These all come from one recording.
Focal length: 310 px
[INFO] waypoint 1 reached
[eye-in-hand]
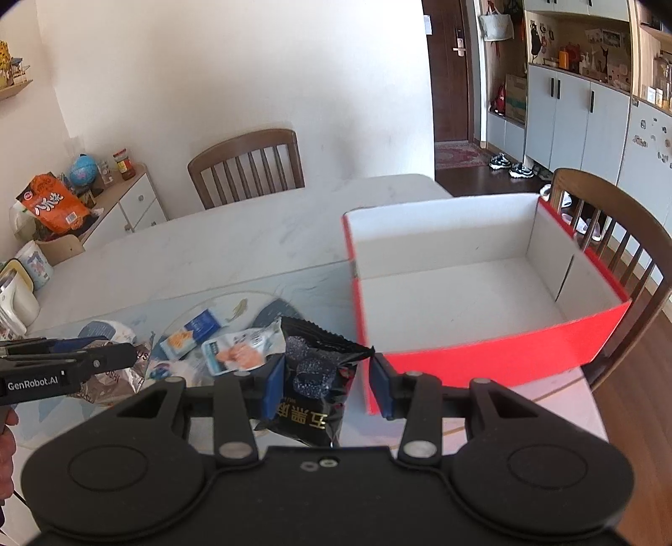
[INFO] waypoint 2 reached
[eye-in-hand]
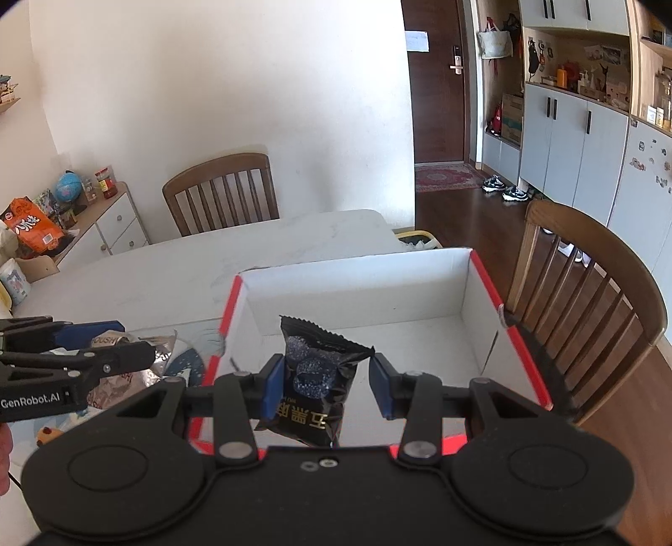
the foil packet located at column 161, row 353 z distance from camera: 0.2 meters
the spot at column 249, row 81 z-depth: 1.0 meters
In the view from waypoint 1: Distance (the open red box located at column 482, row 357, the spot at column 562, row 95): 2.3 meters
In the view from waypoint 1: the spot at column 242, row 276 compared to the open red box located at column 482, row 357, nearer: the open red box located at column 482, row 357
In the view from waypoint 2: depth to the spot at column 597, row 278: 1.3 meters
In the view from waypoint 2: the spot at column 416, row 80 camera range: 2.3 meters
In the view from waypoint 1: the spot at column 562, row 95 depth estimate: 1.4 meters
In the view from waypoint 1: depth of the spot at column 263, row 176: 1.3 meters
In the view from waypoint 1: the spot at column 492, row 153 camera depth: 2.6 meters
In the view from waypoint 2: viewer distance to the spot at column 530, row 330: 0.7 meters
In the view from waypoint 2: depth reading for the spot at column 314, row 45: 0.9 meters
